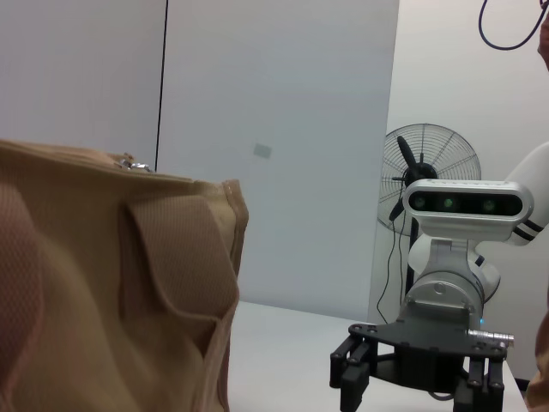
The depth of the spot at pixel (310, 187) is 2.8 ft.
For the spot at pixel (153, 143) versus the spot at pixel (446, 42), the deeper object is the spot at pixel (446, 42).
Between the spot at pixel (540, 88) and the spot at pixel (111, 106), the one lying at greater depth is the spot at pixel (540, 88).
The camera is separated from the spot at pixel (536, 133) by 7.5 ft.
